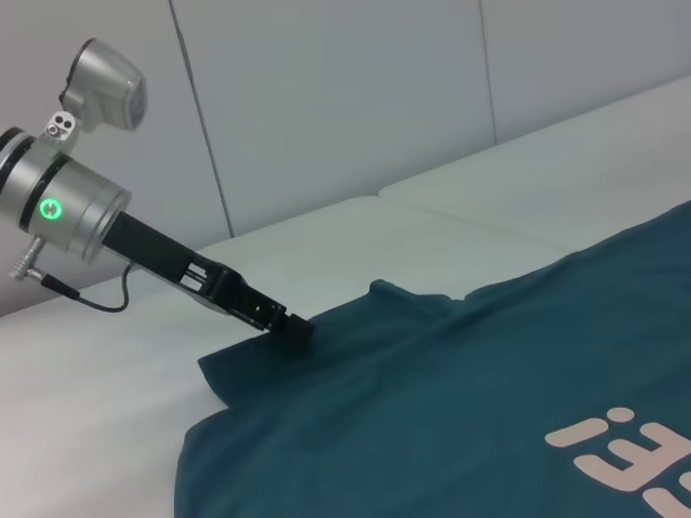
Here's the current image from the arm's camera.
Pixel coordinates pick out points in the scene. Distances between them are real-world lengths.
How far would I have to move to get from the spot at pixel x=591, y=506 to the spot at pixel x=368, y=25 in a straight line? 68.7 centimeters.
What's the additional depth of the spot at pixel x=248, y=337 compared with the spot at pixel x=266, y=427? 15.1 centimeters.
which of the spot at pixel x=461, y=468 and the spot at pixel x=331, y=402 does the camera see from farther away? The spot at pixel x=331, y=402.
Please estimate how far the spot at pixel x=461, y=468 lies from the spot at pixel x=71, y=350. 39.6 centimeters.
